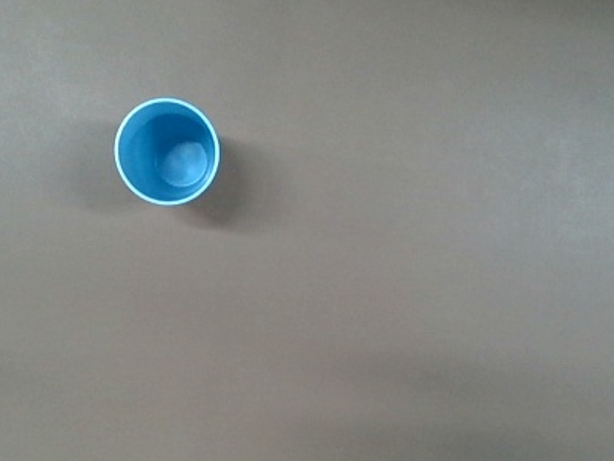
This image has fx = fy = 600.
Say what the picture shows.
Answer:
A blue cup with a pale rim, seen from above, stands toward the upper left of an otherwise empty greyish-brown surface.
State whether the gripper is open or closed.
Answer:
Can't tell; no gripper is visible.
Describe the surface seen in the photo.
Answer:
It is a plain, smooth, greyish-brown surface with soft shadows.
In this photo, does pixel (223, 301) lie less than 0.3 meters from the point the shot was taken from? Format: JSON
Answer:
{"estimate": false}
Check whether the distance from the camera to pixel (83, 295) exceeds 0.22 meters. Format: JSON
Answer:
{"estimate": true}
